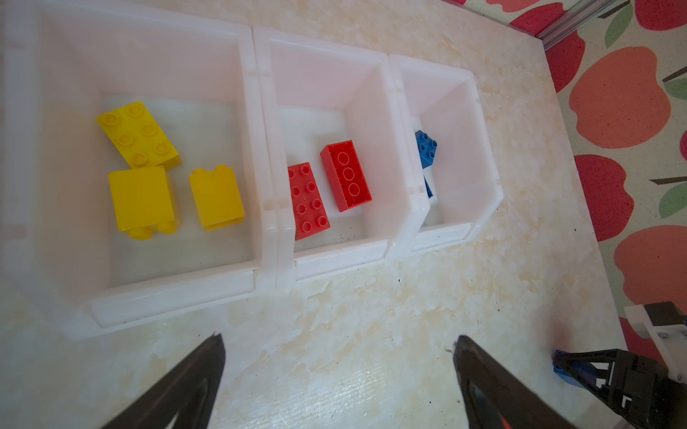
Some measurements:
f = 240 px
Query: Give the along-axis distance from the fingertip plane to the blue brick near x=425, y=143. Use cm.
Result: 24.5 centimetres.
Query: Which way, up or down in the wrist camera picture, should the jaws move so they point straight at the blue brick near x=425, y=143?
Result: Up.
